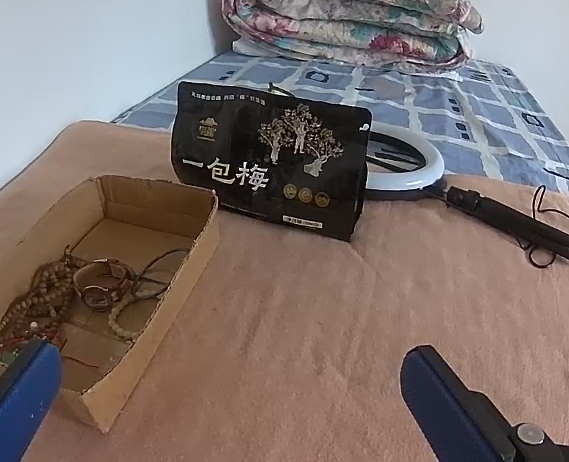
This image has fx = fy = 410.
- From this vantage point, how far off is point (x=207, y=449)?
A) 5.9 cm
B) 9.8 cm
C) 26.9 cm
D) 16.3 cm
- C
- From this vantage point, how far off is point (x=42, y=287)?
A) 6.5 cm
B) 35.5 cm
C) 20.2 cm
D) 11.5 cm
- B
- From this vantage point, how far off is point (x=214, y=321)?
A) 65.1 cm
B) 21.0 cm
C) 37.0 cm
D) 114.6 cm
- C
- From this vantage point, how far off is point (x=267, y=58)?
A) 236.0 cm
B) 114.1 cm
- B
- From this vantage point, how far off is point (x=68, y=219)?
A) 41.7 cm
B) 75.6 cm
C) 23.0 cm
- A
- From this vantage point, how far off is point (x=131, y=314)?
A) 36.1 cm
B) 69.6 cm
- A
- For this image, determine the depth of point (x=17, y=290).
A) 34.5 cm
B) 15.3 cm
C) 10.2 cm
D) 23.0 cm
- A
